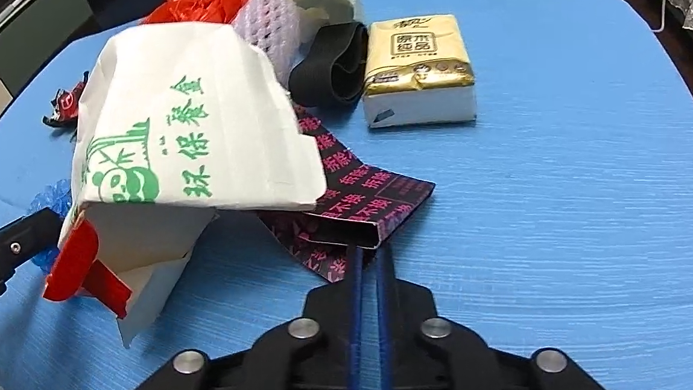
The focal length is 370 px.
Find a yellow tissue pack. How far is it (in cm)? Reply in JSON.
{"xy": [420, 77], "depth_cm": 16.4}
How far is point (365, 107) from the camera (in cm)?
17.5
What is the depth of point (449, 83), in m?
0.16
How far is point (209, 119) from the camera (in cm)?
11.8
